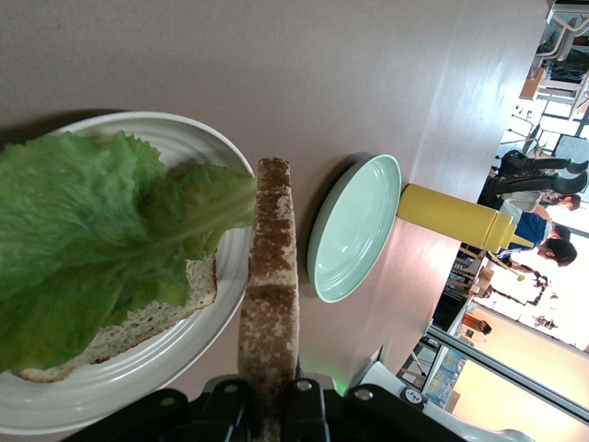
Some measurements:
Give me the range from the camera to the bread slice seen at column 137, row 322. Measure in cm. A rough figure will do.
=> Approximately 23 cm
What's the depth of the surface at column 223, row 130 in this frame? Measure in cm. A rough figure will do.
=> Approximately 26 cm
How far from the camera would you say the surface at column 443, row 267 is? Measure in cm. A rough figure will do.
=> Approximately 121 cm
